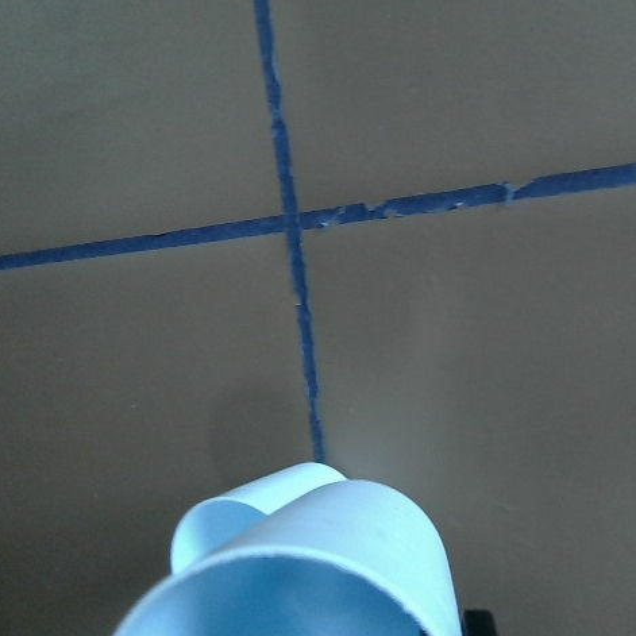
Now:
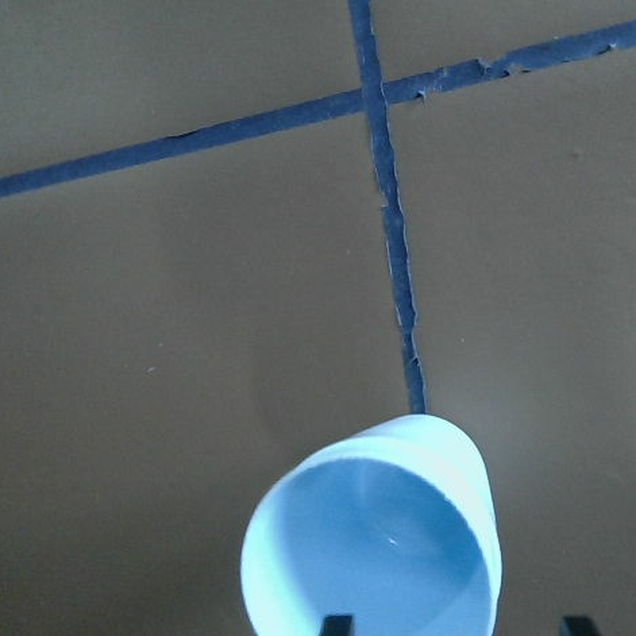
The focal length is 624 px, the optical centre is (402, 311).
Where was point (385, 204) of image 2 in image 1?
[298, 303]
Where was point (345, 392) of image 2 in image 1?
[267, 438]
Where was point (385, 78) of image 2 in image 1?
[300, 210]
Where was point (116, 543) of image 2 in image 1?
[107, 531]
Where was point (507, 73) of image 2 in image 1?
[385, 216]
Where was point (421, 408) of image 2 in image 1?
[321, 458]
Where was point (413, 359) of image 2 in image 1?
[316, 420]
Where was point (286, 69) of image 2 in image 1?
[231, 195]
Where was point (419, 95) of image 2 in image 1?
[323, 225]
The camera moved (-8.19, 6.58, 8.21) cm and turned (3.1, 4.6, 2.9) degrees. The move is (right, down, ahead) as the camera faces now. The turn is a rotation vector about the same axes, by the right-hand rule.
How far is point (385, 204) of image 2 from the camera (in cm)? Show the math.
Match in image 1: (298, 303)
Lens distortion: small
Without the rotation = (298, 303) rotated by (-3.1, -4.6, -2.9) degrees = (246, 344)
Disparity in y = 344 − 204 = 140 px
Pixels from centre = 344 − 311 = 33 px
Depth = (focal length × move down − pixels from centre × move ahead) / disparity = (624 × 6.58 − 33 × 8.21) / 140 = (4105.92 − 270.93) / 140 = 3834.99 / 140 = 27.4 cm
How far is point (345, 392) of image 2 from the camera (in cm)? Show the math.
Match in image 1: (267, 438)
Lens distortion: small
Without the rotation = (267, 438) rotated by (-3.1, -4.6, -2.9) degrees = (219, 485)
Disparity in x = 219 − 345 = -126 px
Pixels from centre = 219 − 402 = -183 px
Depth = (focal length × move right − pixels from centre × move ahead) / disparity = (624 × (-8.19) − (-183) × 8.21) / (-126) = (-5110.56 − (-1502.43)) / (-126) = -3608.13 / (-126) = 28.6 cm
